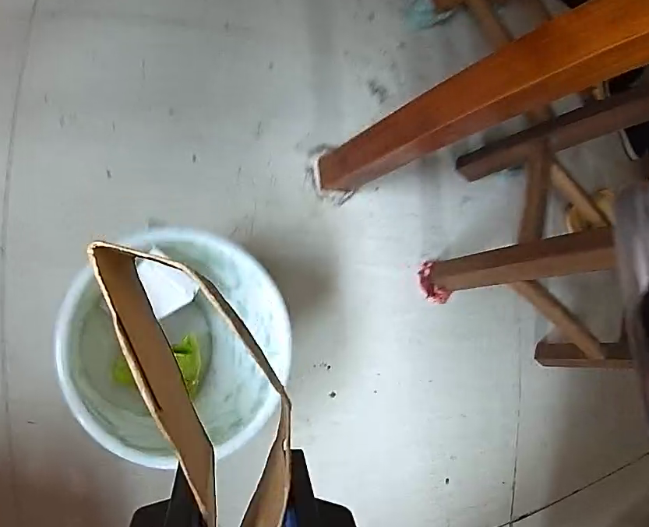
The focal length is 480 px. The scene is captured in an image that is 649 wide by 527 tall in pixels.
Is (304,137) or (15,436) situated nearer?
(15,436)

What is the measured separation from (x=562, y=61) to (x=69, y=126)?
1.583 feet

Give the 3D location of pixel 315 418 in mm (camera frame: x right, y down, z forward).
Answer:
(-8, 187, 563)

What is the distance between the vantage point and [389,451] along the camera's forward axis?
61.3 centimetres

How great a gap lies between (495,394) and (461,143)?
1.345ft

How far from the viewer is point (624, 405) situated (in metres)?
0.991

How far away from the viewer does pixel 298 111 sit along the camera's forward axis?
61.9 centimetres

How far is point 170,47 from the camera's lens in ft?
1.784

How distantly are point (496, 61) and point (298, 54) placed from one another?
359 millimetres

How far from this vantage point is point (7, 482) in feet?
1.229

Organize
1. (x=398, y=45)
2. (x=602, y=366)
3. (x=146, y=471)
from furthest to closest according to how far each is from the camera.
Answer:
1. (x=398, y=45)
2. (x=602, y=366)
3. (x=146, y=471)

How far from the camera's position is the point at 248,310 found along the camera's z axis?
15.75 inches

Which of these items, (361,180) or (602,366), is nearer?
(361,180)

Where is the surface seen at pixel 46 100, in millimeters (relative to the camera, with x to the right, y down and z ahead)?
(-303, -200, 459)

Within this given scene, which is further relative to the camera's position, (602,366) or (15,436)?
(602,366)

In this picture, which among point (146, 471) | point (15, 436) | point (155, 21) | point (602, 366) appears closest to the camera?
point (15, 436)

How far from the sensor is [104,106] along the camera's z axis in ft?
1.614

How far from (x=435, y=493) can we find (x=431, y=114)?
0.528 meters

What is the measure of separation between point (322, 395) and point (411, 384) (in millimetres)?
143

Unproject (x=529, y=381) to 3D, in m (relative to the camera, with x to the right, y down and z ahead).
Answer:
(0.372, 0.193, 0.782)

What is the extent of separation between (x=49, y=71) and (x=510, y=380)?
812mm

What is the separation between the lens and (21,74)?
447 mm

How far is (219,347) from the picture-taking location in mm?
475
